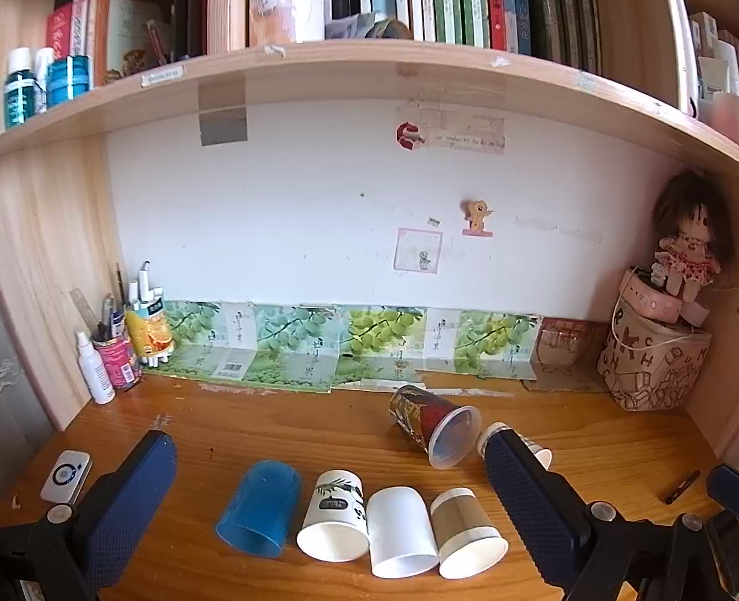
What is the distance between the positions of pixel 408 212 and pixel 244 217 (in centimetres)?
26.2

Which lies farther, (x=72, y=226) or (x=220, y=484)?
(x=72, y=226)

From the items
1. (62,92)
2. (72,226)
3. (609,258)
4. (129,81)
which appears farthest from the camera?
(609,258)

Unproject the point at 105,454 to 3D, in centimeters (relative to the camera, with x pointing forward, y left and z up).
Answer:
(39.9, 37.6, -21.8)

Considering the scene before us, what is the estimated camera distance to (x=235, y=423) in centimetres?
49.6

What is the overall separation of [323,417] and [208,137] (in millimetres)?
474

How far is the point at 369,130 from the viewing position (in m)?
0.506

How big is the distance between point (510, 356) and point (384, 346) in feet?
0.784

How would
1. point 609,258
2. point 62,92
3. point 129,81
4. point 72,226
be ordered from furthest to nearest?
point 609,258
point 72,226
point 62,92
point 129,81

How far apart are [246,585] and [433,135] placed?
61.6 cm

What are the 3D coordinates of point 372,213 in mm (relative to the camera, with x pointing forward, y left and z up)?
(563, -6, 133)

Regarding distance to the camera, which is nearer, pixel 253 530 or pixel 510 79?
pixel 510 79

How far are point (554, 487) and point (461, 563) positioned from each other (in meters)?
0.299

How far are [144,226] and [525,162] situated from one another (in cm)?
65.5

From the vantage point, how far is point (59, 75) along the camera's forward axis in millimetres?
273

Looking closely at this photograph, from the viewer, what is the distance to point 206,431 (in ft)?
1.556

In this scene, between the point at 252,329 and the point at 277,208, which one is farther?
the point at 252,329

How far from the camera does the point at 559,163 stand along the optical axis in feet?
1.664

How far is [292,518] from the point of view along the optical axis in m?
0.337

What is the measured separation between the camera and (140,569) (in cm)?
26.0

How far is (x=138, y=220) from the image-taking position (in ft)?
1.873

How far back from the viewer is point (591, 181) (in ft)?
1.681

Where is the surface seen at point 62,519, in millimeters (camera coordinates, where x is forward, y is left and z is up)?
(50, 68, -48)
